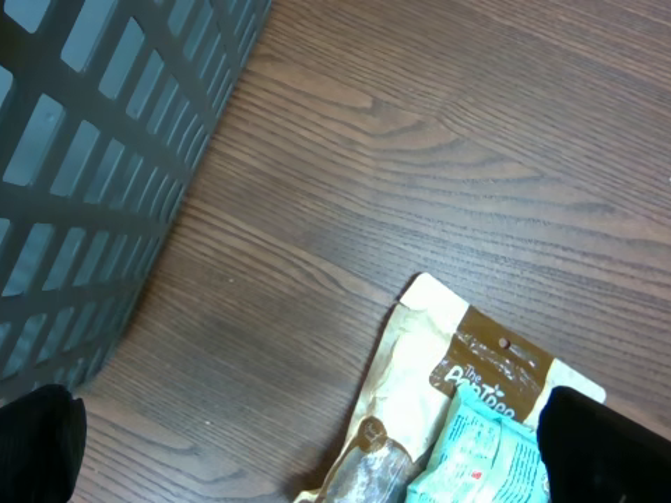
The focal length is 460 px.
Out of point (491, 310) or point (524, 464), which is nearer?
point (524, 464)

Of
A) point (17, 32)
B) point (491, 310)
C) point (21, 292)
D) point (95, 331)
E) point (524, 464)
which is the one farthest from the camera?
point (491, 310)

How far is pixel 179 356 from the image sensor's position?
0.324 m

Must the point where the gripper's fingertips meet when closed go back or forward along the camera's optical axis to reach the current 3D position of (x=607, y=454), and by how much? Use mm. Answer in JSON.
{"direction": "back", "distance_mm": 17}

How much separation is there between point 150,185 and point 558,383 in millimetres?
299

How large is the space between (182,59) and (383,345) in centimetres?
21.7

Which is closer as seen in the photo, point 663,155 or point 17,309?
point 17,309

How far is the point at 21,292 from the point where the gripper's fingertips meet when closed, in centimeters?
12.6

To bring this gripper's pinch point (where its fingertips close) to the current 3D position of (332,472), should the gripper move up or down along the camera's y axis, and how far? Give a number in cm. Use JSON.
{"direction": "down", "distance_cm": 11.2}

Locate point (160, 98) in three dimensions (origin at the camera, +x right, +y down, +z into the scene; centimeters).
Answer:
(-8.0, -7.0, 20.0)

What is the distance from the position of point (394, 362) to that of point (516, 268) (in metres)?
0.111

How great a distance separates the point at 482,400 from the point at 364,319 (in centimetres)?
9.5

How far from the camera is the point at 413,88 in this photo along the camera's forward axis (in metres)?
0.337

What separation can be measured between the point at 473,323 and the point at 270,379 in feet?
0.490

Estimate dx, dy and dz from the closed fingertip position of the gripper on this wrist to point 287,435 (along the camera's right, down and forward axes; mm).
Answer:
(-26, 99, 230)

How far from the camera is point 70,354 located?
0.230m

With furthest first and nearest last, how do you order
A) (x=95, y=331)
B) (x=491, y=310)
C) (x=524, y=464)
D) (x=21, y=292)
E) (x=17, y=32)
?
(x=491, y=310) → (x=524, y=464) → (x=95, y=331) → (x=21, y=292) → (x=17, y=32)

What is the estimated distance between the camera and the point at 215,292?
0.327 metres

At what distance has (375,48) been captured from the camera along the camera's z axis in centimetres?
33.7

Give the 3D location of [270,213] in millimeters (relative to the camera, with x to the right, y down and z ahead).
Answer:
(-48, -28, 330)

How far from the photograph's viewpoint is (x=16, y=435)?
0.231 ft

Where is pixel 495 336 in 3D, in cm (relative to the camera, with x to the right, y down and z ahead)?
(11.1, 5.9, 32.8)

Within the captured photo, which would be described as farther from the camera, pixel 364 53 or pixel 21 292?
pixel 364 53

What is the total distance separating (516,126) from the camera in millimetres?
338

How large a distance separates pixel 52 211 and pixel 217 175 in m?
0.181

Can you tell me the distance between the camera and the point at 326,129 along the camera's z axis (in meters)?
0.334

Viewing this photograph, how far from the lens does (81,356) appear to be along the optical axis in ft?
0.816
